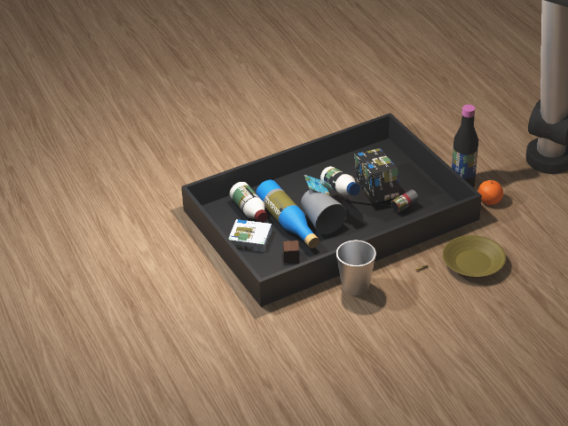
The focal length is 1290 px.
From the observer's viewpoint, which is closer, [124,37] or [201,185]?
[201,185]

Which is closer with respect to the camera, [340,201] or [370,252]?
[370,252]

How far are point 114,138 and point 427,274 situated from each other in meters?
0.955

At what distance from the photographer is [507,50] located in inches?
145.52

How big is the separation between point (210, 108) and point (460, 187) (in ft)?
2.509

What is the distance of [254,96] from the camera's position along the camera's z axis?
3.546 metres

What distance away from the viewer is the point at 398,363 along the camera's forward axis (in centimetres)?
274.9

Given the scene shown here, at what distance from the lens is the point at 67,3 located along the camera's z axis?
3.965 m

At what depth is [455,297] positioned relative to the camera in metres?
2.903

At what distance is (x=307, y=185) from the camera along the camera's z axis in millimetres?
3229

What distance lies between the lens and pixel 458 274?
2962 mm

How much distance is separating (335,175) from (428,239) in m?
0.267

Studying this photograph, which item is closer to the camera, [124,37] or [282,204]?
[282,204]

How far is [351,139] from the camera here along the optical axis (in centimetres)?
330.8

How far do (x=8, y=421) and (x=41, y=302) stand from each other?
35.6 cm

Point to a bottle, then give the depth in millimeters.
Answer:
[466, 146], 3110 millimeters

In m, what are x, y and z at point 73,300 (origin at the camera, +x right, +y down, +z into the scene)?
(-0.478, 0.198, 2.927)

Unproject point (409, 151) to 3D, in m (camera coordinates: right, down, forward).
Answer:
(0.321, -0.158, 3.294)
